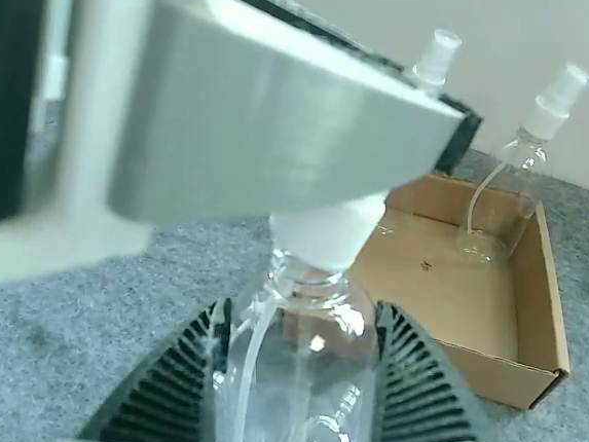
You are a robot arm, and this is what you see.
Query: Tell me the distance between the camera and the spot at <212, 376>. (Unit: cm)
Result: 9.9cm
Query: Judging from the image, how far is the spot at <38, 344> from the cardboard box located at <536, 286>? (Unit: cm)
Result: 29.6cm
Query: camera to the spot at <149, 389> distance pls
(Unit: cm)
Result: 8.9cm
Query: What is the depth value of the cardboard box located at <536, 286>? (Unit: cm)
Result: 28.6cm
